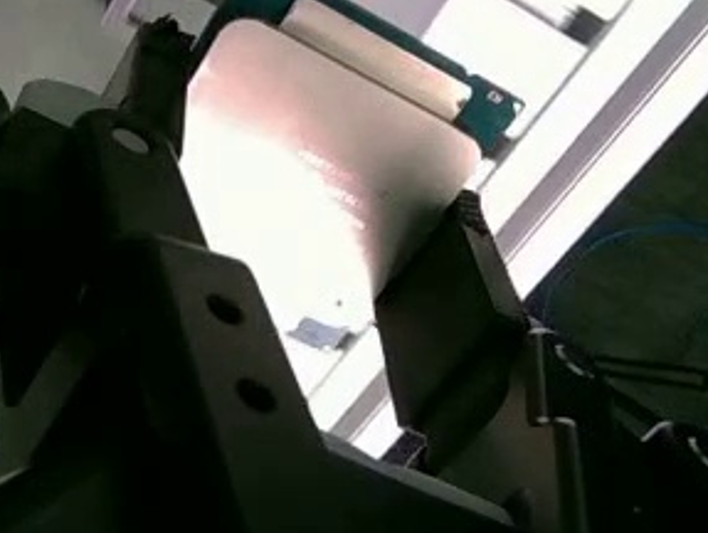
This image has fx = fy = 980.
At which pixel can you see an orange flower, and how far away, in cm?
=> This image doesn't seem to have an orange flower in it.
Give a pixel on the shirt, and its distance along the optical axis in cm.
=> I'd need a view that shows the shirt, and this one doesn't.
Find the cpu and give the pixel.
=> [326, 154]
